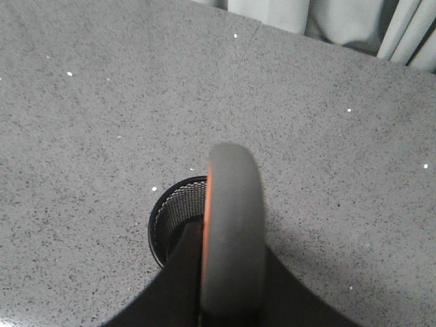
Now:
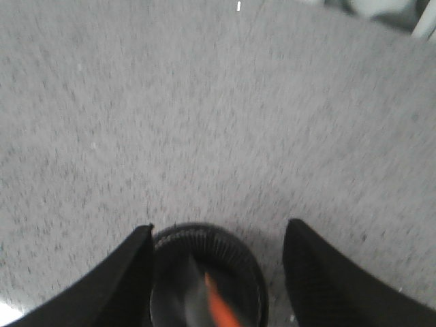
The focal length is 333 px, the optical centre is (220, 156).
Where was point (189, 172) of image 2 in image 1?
[196, 156]
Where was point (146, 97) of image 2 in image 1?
[162, 101]
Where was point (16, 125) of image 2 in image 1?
[58, 121]
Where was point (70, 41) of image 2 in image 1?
[101, 60]
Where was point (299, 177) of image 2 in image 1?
[285, 161]
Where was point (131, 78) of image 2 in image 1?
[150, 87]
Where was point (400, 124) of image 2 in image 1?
[367, 122]
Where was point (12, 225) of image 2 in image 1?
[54, 194]
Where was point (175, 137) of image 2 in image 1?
[185, 131]
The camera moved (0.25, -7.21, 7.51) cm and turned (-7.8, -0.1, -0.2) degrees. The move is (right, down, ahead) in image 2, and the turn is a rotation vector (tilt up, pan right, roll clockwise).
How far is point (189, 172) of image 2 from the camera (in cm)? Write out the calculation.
In image 1: (196, 156)
Lens distortion: small
Without the rotation = (196, 156) rotated by (7.8, 0.1, 0.2) degrees = (196, 110)
Shift in y = 110 - 172 = -62 px
Pixels from centre = 110 - 156 = -46 px
Depth = (focal length · move down - pixels from centre · move ahead) / shift = (333 · (-7.21) - (-46) · 7.51) / (-62) = (-2400.93 - (-345.46)) / (-62) = -2055.47 / (-62) = 33.2 cm
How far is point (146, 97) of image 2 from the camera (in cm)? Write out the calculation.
In image 1: (162, 101)
Lens distortion: small
Without the rotation = (162, 101) rotated by (7.8, 0.1, 0.2) degrees = (161, 53)
Shift in y = 53 - 97 = -44 px
Pixels from centre = 53 - 156 = -103 px
Depth = (focal length · move down - pixels from centre · move ahead) / shift = (333 · (-7.21) - (-103) · 7.51) / (-44) = (-2400.93 - (-773.53)) / (-44) = -1627.4 / (-44) = 37.0 cm
